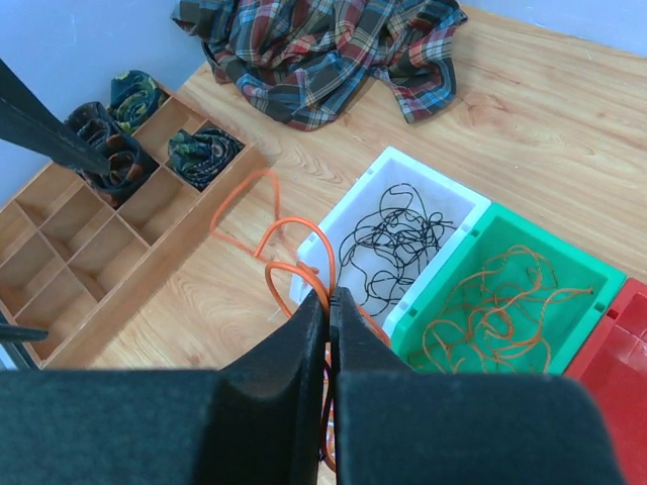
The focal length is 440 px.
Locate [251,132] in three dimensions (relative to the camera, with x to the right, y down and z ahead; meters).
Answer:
(-0.100, -0.153, 0.613)

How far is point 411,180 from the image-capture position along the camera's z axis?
0.44m

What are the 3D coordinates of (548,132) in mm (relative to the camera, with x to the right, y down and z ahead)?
(257, -125, 479)

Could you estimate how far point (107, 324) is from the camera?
520 millimetres

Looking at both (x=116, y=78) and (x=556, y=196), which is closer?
(x=556, y=196)

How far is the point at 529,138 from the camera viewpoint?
1.584 feet

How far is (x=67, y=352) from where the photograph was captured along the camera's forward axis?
0.50 metres

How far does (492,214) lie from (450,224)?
52 millimetres

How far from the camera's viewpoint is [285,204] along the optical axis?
545 mm

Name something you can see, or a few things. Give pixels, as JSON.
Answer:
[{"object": "single orange cable", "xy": [274, 237]}, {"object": "wooden organiser", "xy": [78, 243]}]

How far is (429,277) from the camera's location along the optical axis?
368 millimetres

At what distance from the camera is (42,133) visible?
0.21 meters

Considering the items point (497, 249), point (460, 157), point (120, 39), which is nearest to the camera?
point (497, 249)

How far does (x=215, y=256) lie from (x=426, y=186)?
0.27 metres

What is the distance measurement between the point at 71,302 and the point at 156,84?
0.32m

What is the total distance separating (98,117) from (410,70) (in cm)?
42.8

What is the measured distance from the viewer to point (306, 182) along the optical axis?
0.55 meters

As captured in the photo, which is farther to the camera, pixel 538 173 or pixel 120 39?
pixel 120 39
